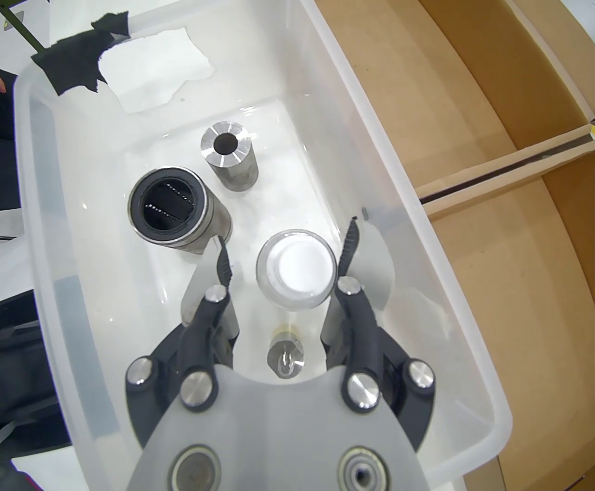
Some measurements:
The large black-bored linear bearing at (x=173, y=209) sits 172 millimetres from the camera.
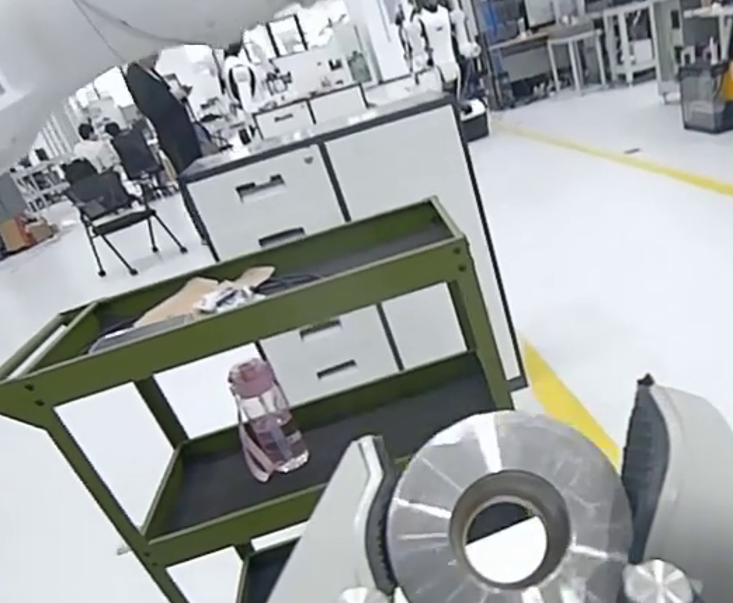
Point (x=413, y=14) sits 6136 millimetres from the camera.
